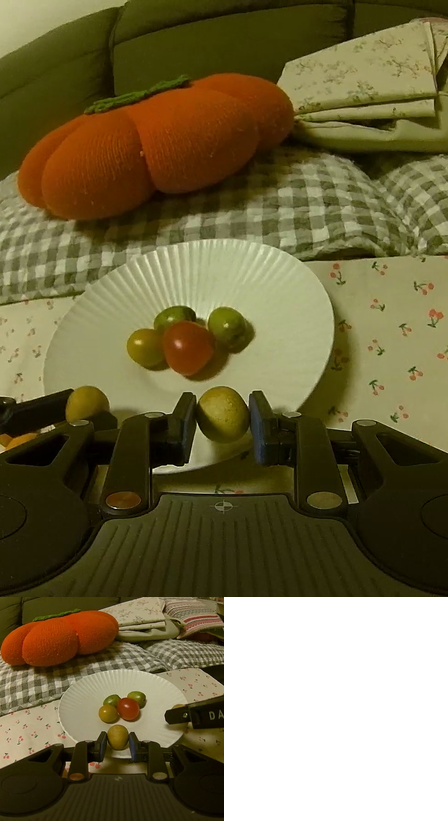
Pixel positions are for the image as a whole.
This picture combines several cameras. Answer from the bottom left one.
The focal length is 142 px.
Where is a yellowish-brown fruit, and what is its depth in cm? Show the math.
Location: (117, 737)
Edge pixels: (118, 724), (118, 750)
Size in the image = 750 - 724 = 26 px
Physical size: about 2.8 cm
Depth = focal length * physical size / size in the image = 142 * 2.8 / 26 = 15.3 cm
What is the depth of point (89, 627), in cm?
28.1
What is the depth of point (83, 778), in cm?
5.9
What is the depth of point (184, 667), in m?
0.369
